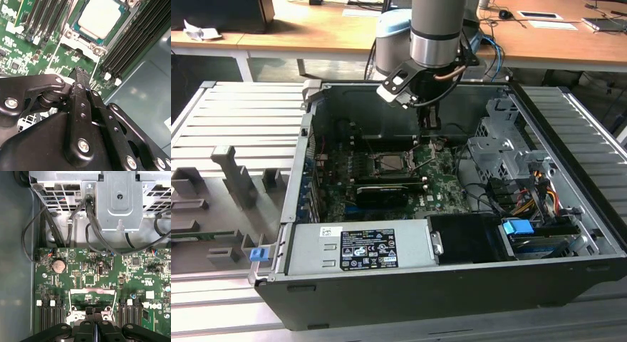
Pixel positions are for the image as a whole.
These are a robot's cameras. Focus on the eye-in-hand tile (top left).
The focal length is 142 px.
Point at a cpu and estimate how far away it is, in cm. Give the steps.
Pixel: (101, 18)
Edge pixels: (85, 7), (114, 25)
Span in the image = sqrt((114 - 85)^2 + (25 - 7)^2) = 34 px
Physical span: about 4.3 cm
Distance from the camera = focal length * physical span / span in the image = 142 * 4.3 / 34 = 18.0 cm
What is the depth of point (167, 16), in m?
0.182
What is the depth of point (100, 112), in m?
0.096
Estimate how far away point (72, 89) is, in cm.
11.3
